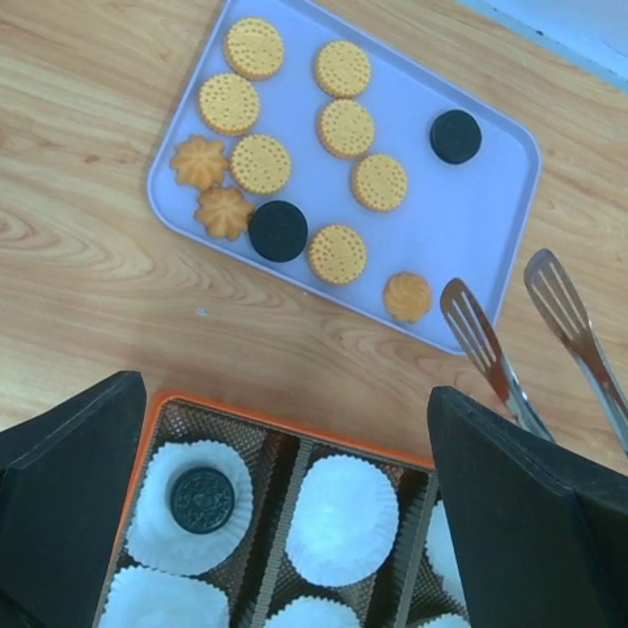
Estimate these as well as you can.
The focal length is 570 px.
1. If you numbered the golden cookie near (228, 92) and the swirl cookie near (408, 297) from right to left, which would get number 1: the swirl cookie near (408, 297) or the golden cookie near (228, 92)?
a) the golden cookie
b) the swirl cookie
b
2. If the image were rotated 180 degrees in its own plane, which side of the golden cookie near (228, 92) would the swirl cookie near (408, 297) be on, right or left?
a) left
b) right
a
